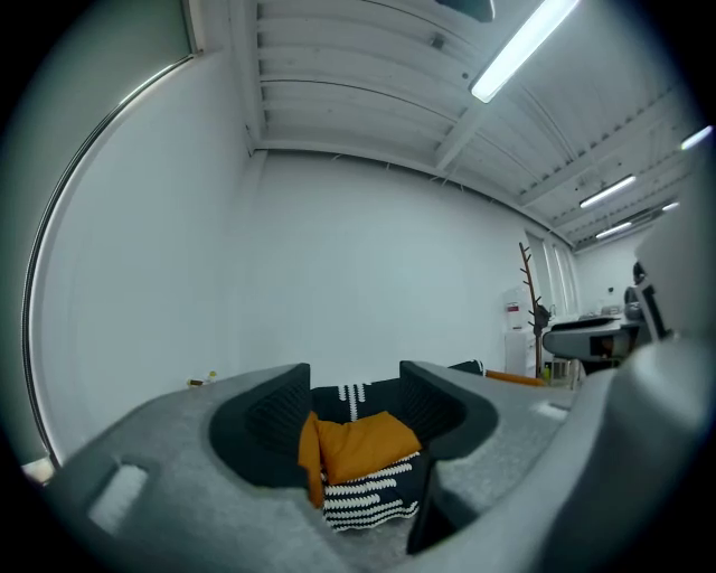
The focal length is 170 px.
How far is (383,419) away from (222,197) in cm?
182.1

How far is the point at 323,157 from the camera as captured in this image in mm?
1481

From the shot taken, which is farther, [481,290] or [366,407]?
[481,290]

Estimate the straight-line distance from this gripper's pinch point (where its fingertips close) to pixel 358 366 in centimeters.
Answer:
117.4

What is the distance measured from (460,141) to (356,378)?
7.391ft

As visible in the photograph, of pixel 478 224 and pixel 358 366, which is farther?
pixel 478 224

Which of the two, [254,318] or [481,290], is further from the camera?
[481,290]

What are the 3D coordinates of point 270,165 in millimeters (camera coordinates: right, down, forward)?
(-837, -1146, 1335)

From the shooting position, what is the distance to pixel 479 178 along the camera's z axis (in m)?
1.758

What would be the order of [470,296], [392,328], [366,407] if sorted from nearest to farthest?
[366,407]
[392,328]
[470,296]

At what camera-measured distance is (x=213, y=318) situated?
36.44 inches

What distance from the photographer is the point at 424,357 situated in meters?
1.271

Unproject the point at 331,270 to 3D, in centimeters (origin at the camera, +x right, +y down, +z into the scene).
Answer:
(-18.7, -9.6, 125.6)

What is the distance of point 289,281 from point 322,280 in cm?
24.4

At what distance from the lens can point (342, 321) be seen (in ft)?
3.917

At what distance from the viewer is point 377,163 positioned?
1614mm

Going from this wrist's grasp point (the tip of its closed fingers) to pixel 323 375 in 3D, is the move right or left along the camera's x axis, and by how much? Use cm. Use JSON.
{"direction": "left", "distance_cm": 23.7}

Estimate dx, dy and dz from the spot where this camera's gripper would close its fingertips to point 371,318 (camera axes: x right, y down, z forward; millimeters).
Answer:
(107, 213, 1136)

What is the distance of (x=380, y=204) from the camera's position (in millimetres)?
1493

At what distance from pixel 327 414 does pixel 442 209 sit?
2.164 m

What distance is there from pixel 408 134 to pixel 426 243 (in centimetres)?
113.9

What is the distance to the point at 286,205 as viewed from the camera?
1288mm

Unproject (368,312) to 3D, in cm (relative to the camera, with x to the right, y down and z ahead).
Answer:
(9.0, 22.4, 124.9)

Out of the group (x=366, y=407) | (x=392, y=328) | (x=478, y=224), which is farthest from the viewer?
(x=478, y=224)

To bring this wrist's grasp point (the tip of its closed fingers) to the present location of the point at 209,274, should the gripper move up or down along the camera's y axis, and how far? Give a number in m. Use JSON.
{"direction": "up", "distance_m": 0.107}

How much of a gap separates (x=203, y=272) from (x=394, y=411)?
1560 millimetres

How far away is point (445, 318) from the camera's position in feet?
4.567
